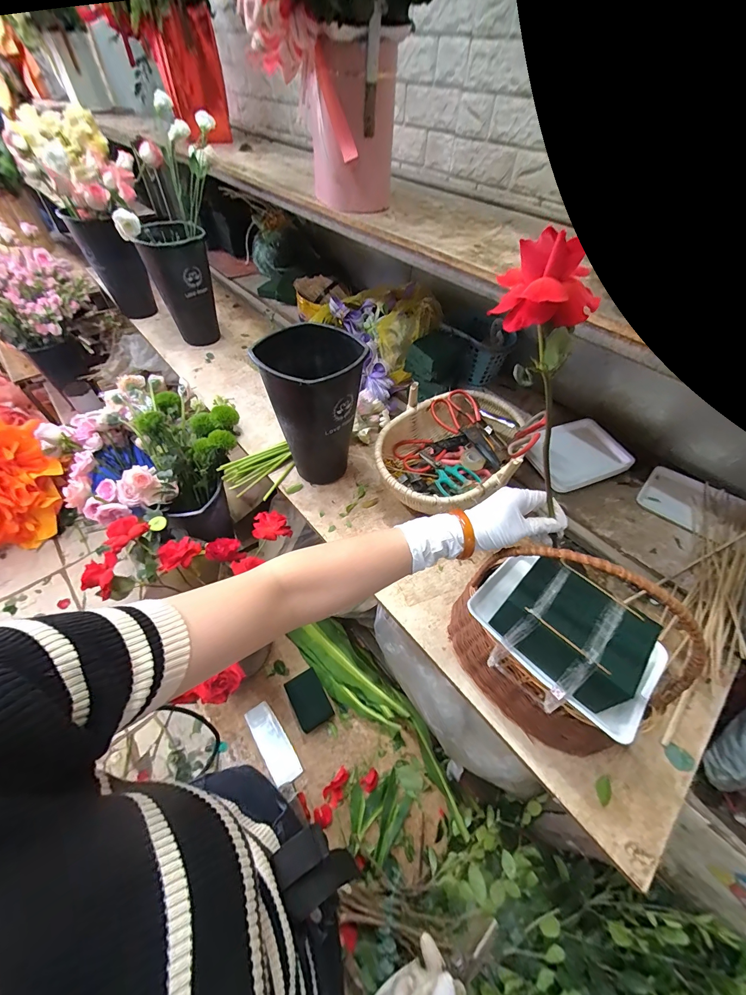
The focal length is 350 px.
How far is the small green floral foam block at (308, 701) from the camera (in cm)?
86.0
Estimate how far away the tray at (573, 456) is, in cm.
84.3
